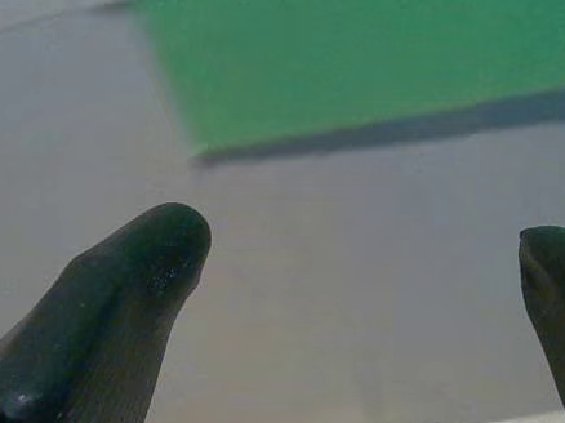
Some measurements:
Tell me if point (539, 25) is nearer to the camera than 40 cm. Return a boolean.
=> true
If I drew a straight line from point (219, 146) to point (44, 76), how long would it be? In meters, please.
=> Around 0.095 m.
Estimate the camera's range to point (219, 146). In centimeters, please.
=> The camera is 30.2 cm from point (219, 146).
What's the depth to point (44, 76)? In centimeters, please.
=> 26.8 cm, roughly.
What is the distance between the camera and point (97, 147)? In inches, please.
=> I'd estimate 11.8 in.
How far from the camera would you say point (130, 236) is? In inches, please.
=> It's about 3.4 in away.
